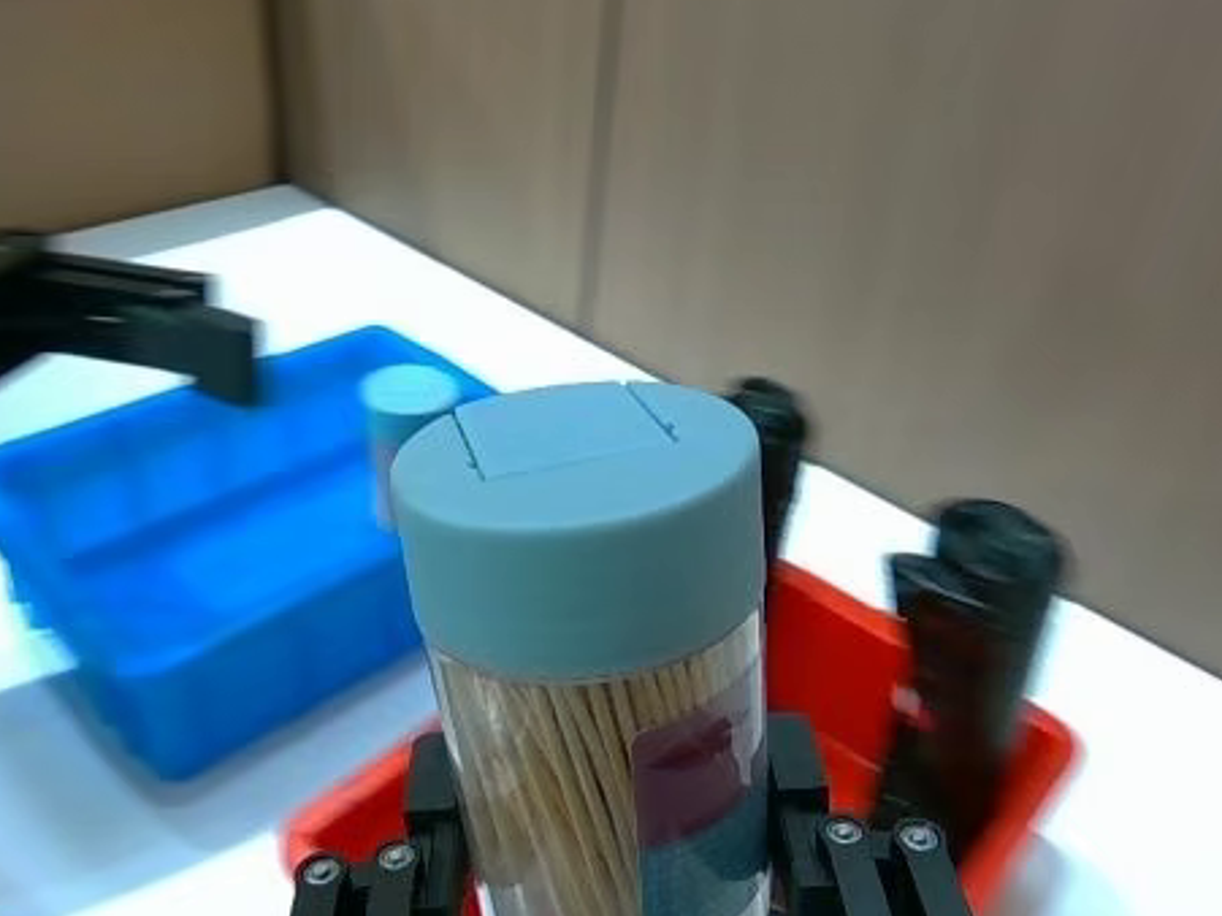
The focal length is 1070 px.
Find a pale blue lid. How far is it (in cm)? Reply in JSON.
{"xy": [578, 524], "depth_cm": 11.4}
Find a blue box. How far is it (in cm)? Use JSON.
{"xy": [193, 537], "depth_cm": 55.4}
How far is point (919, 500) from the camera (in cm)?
62.7
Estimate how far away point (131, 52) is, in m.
0.822
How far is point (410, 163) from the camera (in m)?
0.847
